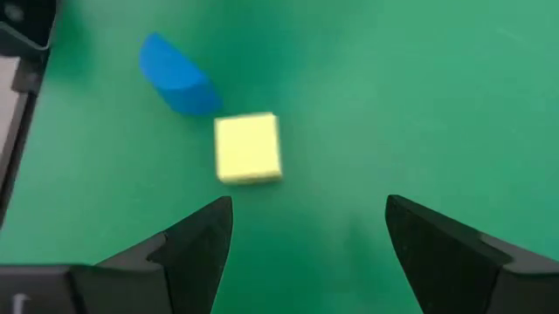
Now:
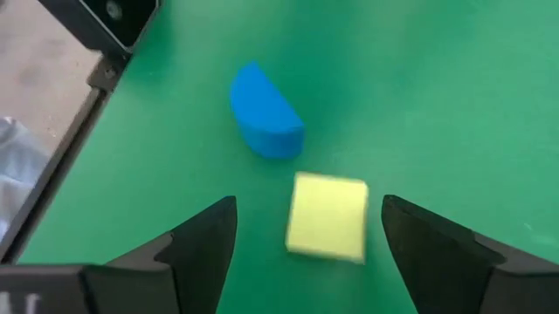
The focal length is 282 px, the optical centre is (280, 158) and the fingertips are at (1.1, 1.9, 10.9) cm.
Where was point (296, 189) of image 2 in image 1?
[217, 132]
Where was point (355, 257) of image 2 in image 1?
[272, 171]
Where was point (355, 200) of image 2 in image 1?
[266, 128]
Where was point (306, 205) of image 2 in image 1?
[227, 142]
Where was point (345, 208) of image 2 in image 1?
[260, 136]
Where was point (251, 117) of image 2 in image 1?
[162, 80]
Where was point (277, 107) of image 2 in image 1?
[182, 67]
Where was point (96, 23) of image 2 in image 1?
[4, 31]
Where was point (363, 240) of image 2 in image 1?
[279, 156]
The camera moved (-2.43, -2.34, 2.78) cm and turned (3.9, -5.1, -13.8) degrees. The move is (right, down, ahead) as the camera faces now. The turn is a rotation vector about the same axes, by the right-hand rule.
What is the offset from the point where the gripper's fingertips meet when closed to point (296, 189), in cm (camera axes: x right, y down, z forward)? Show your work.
Match in image 1: (217, 132)
Lens distortion: small
With the camera's turn undone = (217, 132) rotated by (-3.9, 5.1, 13.8) degrees = (248, 140)
Shift in y = 140 - 189 = -49 px
Pixels from centre = 140 - 158 = -18 px
Depth = (focal length × move down - pixels from centre × move ahead) / shift = (282 × (-2.34) - (-18) × 2.78) / (-49) = (-659.88 - (-50.04)) / (-49) = -609.84 / (-49) = 12.4 cm
Right of the camera = (x - centre x) × depth / focal length = (296 - 280) × 12.4 / 282 = 0.7 cm
Down from the camera = (y - centre y) × depth / focal length = (189 - 158) × 12.4 / 282 = 1.4 cm
Offset = (right, down, depth) - fingertips = (0.7, 1.4, 12.4) - (1.1, 1.9, 10.9) = (-0.4, -0.5, 1.5) cm
If I closed now, would that point be between the fingertips? no
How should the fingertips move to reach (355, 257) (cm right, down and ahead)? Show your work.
Match in image 1: (272, 171)
Lens distortion: small
With the camera's turn undone = (272, 171) rotated by (-3.9, 5.1, 13.8) degrees = (292, 191)
Shift in y = 191 - 257 = -66 px
Pixels from centre = 191 - 158 = 33 px
Depth = (focal length × move down - pixels from centre × move ahead) / shift = (282 × (-2.34) - 33 × 2.78) / (-66) = (-659.88 - 91.74) / (-66) = -751.62 / (-66) = 11.4 cm
Right of the camera = (x - centre x) × depth / focal length = (355 - 280) × 11.4 / 282 = 3.0 cm
Down from the camera = (y - centre y) × depth / focal length = (257 - 158) × 11.4 / 282 = 4.0 cm
Offset = (right, down, depth) - fingertips = (3.0, 4.0, 11.4) - (1.1, 1.9, 10.9) = (1.9, 2.1, 0.5) cm
If I closed now, would that point be between the fingertips? no
